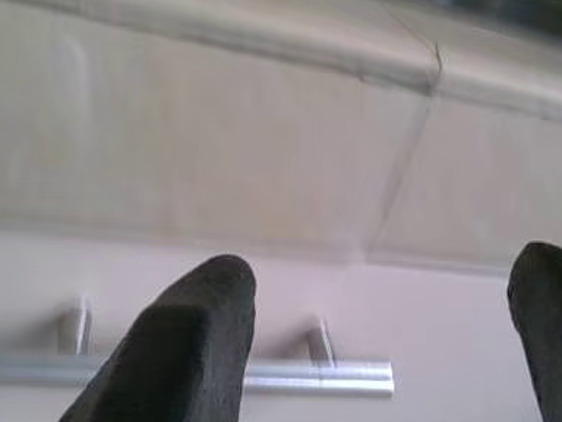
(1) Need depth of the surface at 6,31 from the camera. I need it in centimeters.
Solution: 15.9 centimetres
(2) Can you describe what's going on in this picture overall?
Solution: Two dark gripper fingers reach toward a pale, flat front fitted with a silver bar handle. Above it is a beige, tile-like surface with a rounded edge and a visible seam. Something dark shows in the top right corner.
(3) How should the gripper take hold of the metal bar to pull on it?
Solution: Grip around the bar between its two posts.
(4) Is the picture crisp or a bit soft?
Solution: A bit soft and blurry.
